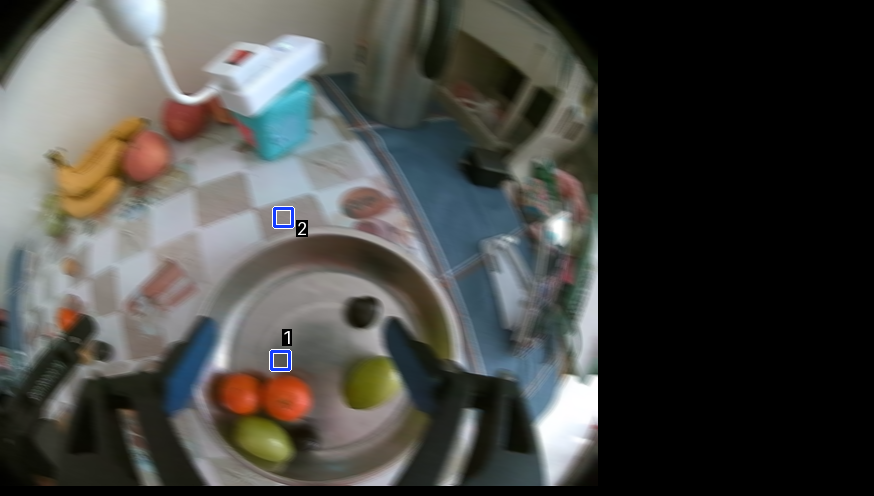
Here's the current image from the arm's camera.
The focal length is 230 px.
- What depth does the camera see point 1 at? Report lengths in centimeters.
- 19.2 centimeters
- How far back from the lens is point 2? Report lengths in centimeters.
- 23.4 centimeters
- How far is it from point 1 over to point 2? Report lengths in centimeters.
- 14.1 centimeters
